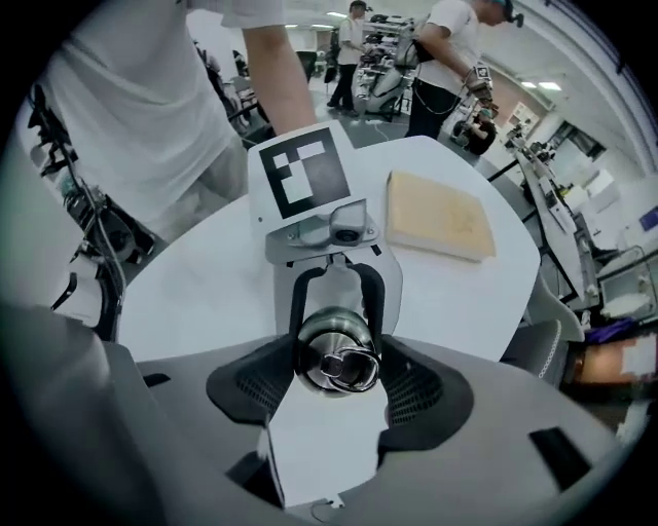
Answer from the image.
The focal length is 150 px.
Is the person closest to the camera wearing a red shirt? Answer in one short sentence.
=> No, the closest person's shirt is white.
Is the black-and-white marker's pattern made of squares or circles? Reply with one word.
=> Squares
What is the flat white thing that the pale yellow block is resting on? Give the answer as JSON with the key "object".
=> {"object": "table"}
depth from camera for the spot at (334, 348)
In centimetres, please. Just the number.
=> 9.0
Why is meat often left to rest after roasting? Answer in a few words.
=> To keep its juices in
